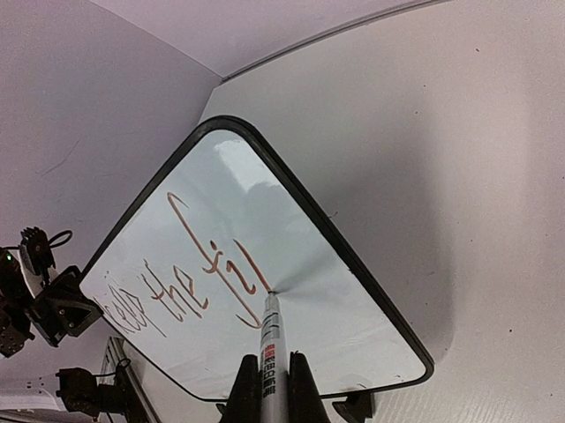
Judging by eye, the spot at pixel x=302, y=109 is 16.4 in from the camera.
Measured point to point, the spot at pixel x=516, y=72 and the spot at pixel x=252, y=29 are 19.7 in apart.
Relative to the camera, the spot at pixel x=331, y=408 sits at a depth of 2.5 in.
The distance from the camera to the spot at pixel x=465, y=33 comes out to 9.8 in.
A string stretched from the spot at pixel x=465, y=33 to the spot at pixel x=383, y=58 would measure 4.3 in.
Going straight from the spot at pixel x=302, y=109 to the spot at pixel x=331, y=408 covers 15.9 in.
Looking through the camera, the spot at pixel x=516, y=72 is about 7.7 in away.
